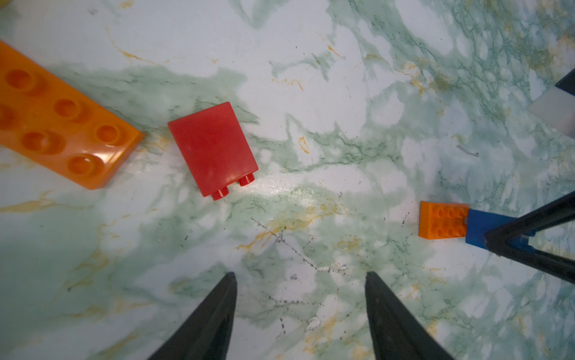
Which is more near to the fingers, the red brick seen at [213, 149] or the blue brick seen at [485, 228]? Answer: The red brick.
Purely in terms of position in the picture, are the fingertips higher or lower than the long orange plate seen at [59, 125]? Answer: Lower.
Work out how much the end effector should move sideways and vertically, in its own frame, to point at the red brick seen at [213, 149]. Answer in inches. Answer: Left by 2 inches / up by 2 inches.
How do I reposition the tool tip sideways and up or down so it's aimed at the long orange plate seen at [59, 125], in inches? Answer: Left by 4 inches / up by 3 inches.
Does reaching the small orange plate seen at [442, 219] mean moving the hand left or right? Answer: Right.
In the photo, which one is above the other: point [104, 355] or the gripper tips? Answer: The gripper tips.
